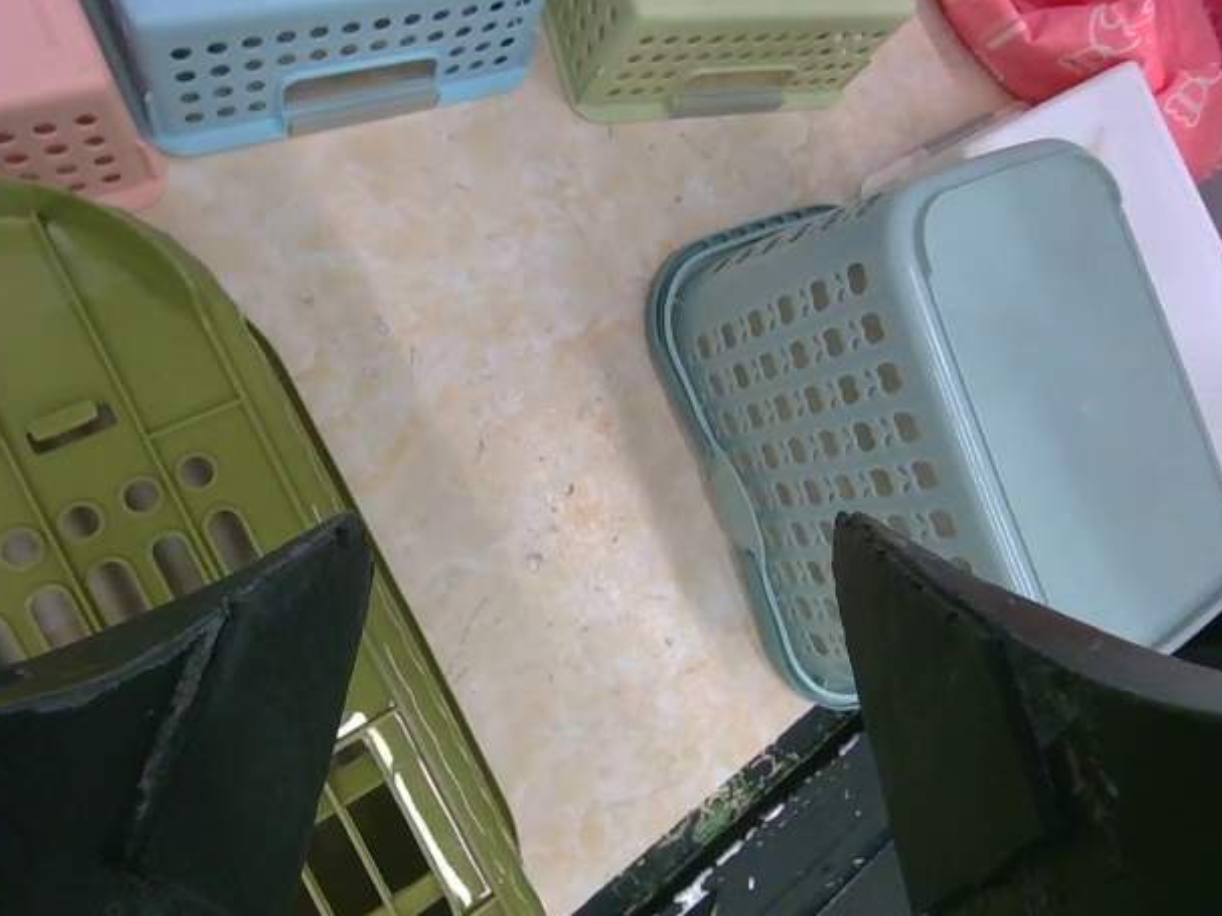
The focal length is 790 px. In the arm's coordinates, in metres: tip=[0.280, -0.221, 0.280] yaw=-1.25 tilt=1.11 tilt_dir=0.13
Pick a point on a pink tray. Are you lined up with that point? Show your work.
Pink tray: at (35, 109)
Spot straight below the gripper: (429, 574)
Offset right in the image: about -0.162 m
Offset up in the image: about 0.165 m
Image right, in the arm's axes = (cos(yaw), sin(yaw)) = (cos(-1.25), sin(-1.25)) = (0.315, -0.949)
Image up, in the arm's axes = (-sin(yaw), cos(yaw)) = (0.949, 0.315)
Move = offset right * image right + offset up * image up = -0.162 * (0.315, -0.949) + 0.165 * (0.949, 0.315) = (0.106, 0.206) m
Goal = tip + move = (0.280, -0.221) + (0.106, 0.206) = (0.386, -0.015) m
Distance to move = sqrt(0.106^2 + 0.206^2) = 0.232 m
Lined up (within 0.02 m)? 0.232 >= 0.02, so no
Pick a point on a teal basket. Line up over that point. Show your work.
Teal basket: at (939, 357)
Spot straight below the gripper: (429, 574)
Offset right in the image: about 0.174 m
Offset up in the image: about 0.080 m
Image right, in the arm's axes = (cos(yaw), sin(yaw)) = (cos(-1.25), sin(-1.25)) = (0.315, -0.949)
Image up, in the arm's axes = (-sin(yaw), cos(yaw)) = (0.949, 0.315)
Move = offset right * image right + offset up * image up = 0.174 * (0.315, -0.949) + 0.080 * (0.949, 0.315) = (0.131, -0.140) m
Goal = tip + move = (0.280, -0.221) + (0.131, -0.140) = (0.411, -0.361) m
Distance to move = sqrt(0.131^2 + (-0.140)^2) = 0.192 m
Lined up already (within 0.02 m)? 0.192 >= 0.02, so no
